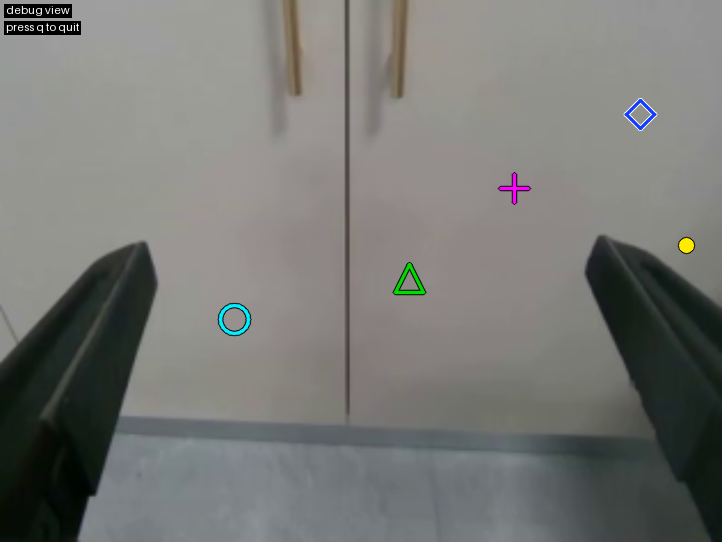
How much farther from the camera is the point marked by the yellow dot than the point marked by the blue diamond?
3.3in
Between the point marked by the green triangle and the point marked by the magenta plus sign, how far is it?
5.6in
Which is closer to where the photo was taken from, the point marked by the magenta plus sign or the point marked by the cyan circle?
the point marked by the magenta plus sign
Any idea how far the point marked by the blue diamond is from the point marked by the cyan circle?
17.9in
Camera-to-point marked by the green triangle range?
24.6in
